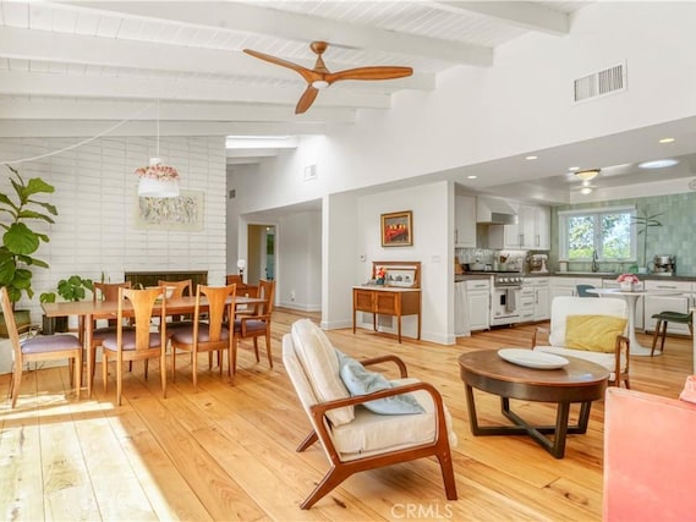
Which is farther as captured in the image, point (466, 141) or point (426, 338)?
point (426, 338)

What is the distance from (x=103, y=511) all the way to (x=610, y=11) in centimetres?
478

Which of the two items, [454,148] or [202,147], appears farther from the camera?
[202,147]

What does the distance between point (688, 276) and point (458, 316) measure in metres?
3.39

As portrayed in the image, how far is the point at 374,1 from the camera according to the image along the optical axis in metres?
3.32

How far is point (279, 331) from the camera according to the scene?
685 cm

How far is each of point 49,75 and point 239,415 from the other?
365cm

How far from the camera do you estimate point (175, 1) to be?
2.99 metres

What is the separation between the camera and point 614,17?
3513mm

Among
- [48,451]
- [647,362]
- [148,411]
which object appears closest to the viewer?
[48,451]

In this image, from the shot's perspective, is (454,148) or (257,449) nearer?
(257,449)

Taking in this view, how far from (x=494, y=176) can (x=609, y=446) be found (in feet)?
14.6

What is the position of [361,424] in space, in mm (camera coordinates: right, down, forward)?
(63, 767, 2032)

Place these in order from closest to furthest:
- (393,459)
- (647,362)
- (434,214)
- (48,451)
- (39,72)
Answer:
1. (393,459)
2. (48,451)
3. (39,72)
4. (647,362)
5. (434,214)

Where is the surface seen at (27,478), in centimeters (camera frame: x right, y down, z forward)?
(-167, 113, 225)

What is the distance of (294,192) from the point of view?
8266 millimetres

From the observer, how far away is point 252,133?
21.3ft

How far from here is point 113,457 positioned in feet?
8.20

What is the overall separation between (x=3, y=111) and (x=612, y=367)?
626cm

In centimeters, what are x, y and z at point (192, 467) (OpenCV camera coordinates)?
(-86, 114, 238)

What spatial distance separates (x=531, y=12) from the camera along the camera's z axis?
3516 millimetres

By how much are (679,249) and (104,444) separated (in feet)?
26.6

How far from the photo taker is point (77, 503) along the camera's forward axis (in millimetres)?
2036
